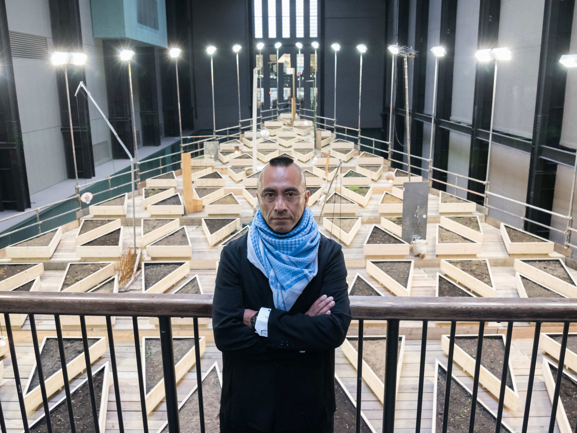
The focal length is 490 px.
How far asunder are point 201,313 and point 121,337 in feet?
17.6

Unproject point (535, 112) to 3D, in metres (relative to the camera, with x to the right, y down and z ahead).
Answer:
(5.38, -2.25, 10.65)

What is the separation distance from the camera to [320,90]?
26359mm

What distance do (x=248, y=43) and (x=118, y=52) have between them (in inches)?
357

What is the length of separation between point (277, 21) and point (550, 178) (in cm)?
1846

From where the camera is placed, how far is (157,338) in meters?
6.30

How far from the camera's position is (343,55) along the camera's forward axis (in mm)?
25828

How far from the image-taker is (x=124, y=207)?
436 inches

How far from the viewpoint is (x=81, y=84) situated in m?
7.64

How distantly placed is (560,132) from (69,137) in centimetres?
1348

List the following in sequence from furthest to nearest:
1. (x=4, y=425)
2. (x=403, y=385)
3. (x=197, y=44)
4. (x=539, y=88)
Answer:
(x=197, y=44) > (x=539, y=88) > (x=403, y=385) > (x=4, y=425)

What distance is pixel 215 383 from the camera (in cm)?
530

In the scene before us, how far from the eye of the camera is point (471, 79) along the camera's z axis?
1546 centimetres

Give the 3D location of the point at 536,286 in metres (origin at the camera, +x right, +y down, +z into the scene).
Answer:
(3.72, 1.05, 7.34)

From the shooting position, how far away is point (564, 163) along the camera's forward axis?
31.3 ft

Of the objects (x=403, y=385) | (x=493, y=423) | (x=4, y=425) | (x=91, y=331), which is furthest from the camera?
(x=91, y=331)

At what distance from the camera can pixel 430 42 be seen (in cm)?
1909

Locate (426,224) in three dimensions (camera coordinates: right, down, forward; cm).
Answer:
(262, 15, 928)

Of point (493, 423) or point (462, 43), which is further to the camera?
point (462, 43)

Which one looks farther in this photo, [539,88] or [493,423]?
[539,88]

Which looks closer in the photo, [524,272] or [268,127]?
[524,272]

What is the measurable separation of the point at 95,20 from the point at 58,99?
3.46 metres

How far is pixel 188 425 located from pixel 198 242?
530cm
